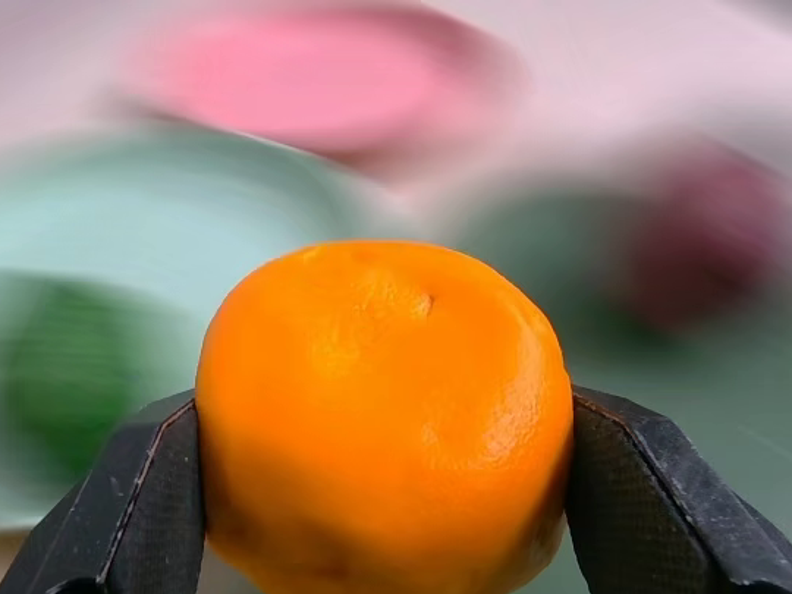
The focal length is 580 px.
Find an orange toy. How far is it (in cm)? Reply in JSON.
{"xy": [385, 437], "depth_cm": 7.7}
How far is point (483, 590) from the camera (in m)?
0.08
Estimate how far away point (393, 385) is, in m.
0.08
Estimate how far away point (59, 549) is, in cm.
6.1
